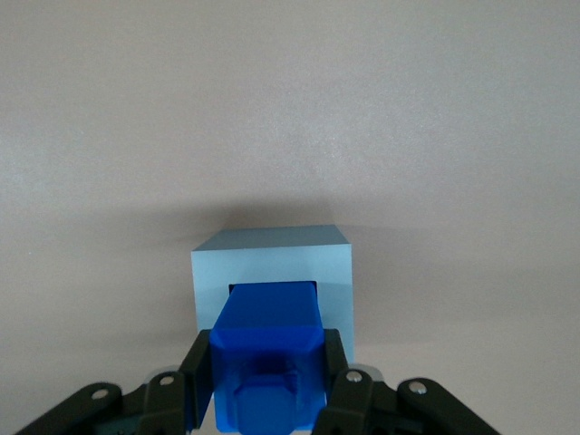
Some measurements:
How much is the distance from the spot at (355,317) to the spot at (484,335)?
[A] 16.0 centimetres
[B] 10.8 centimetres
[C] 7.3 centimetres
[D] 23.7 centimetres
[B]
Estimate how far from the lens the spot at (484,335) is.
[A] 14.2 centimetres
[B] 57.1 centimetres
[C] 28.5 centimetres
[C]
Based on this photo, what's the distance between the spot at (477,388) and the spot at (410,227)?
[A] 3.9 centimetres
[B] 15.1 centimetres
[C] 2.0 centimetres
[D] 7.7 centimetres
[B]
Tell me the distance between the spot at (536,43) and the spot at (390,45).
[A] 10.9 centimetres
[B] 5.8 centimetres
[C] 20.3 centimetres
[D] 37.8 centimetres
[A]
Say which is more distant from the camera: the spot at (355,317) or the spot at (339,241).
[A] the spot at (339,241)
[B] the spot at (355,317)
[B]
